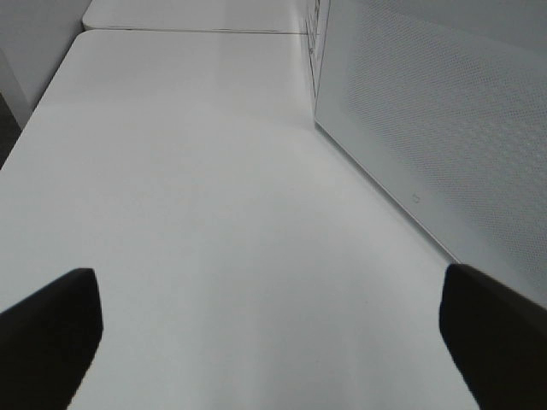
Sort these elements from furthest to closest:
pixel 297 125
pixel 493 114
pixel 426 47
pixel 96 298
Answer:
1. pixel 297 125
2. pixel 426 47
3. pixel 493 114
4. pixel 96 298

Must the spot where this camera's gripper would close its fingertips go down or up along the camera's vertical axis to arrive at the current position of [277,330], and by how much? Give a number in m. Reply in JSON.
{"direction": "down", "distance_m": 0.090}

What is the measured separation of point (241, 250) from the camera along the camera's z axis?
0.412 meters

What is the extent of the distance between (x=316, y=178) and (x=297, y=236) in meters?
0.084

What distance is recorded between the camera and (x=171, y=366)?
0.336 metres

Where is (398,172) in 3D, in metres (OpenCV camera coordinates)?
(0.129, -0.015, 0.430)

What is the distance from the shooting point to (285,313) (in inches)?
14.50

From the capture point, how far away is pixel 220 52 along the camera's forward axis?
0.658 metres

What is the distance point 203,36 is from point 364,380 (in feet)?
1.849

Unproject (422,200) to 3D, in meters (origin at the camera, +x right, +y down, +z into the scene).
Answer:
(0.147, 0.014, 0.412)

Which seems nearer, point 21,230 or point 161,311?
point 161,311

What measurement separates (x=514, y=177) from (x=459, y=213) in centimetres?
7.4

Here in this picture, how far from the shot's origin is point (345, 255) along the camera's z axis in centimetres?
41.0

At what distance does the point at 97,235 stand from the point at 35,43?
0.324 metres

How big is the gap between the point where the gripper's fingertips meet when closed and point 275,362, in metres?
0.244

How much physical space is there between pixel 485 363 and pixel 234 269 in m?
0.311

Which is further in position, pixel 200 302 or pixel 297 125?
pixel 297 125

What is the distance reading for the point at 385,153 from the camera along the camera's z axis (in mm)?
440

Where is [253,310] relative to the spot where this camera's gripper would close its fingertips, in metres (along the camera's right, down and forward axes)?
(-0.016, 0.077, 0.249)

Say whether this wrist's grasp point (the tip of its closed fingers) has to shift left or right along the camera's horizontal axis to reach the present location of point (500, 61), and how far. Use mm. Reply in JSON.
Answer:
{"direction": "right", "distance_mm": 154}

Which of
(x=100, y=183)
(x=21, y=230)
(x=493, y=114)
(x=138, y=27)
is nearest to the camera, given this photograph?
(x=493, y=114)

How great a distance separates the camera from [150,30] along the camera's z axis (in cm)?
70.1

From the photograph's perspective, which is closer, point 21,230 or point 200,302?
point 200,302

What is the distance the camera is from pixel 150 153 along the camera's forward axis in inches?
19.91

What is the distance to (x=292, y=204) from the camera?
0.453 metres

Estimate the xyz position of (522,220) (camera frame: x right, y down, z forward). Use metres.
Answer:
(0.184, 0.025, 0.313)
